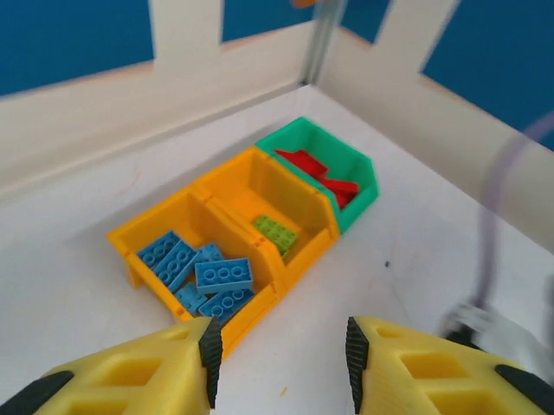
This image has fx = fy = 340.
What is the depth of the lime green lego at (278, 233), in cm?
50.6
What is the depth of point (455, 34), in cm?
58.3
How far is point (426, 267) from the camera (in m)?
0.52
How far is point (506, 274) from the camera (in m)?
0.54
